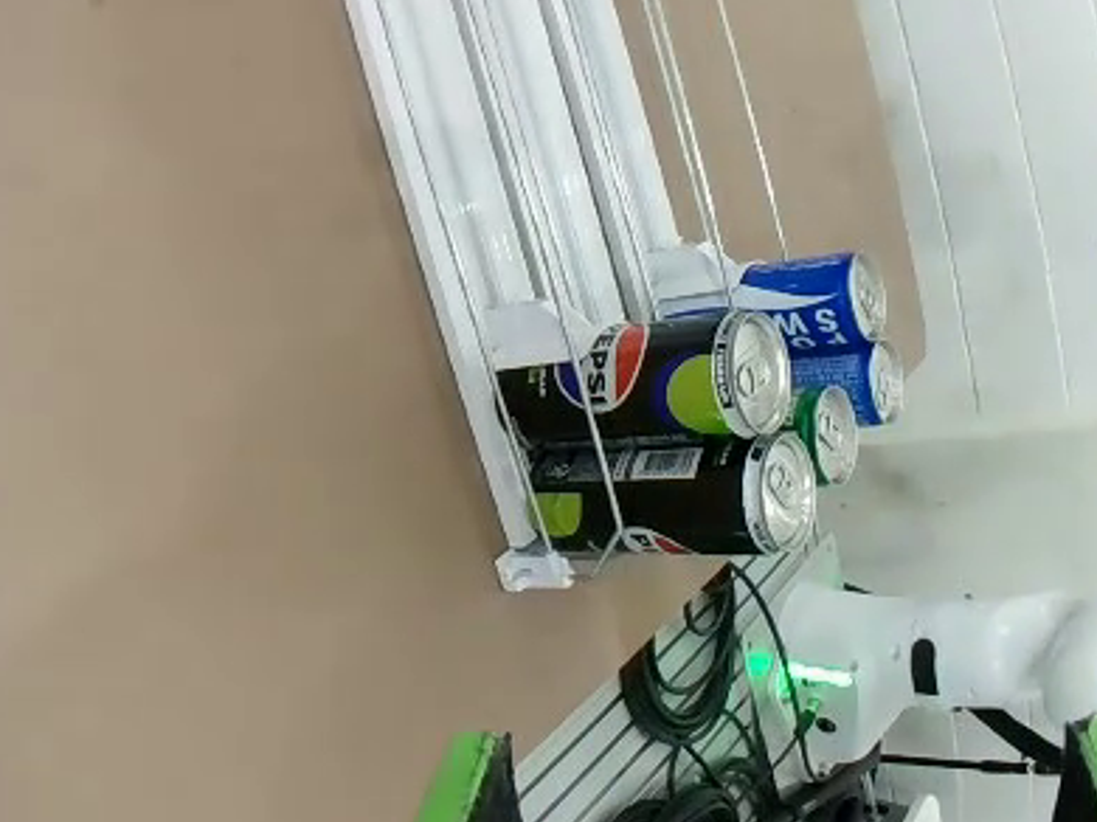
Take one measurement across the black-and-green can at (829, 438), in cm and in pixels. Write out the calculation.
Real size ≈ 5.0 cm
Endpoints: (817, 389), (840, 482)
Size in pixels = sqrt((840 - 817)^2 + (482 - 389)^2) = 96 px
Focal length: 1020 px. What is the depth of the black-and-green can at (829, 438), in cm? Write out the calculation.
Depth = focal length * real size / size in pixels = 1020 * 5.0 / 96 = 53.1 cm
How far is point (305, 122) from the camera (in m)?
0.419
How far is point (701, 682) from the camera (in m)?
0.918
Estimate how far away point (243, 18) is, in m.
0.390
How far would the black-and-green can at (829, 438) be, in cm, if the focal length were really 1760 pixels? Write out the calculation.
Depth = focal length * real size / size in pixels = 1760 * 5.0 / 96 = 91.7 cm
